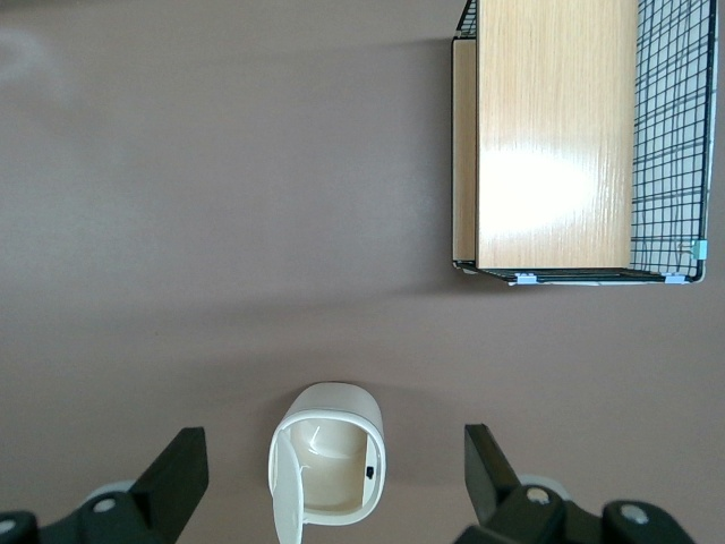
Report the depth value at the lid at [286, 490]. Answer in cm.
48.3
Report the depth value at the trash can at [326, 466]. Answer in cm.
58.6
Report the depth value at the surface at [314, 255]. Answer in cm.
60.9
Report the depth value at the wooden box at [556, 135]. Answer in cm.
44.2
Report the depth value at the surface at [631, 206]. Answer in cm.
44.8
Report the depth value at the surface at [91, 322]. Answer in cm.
62.2
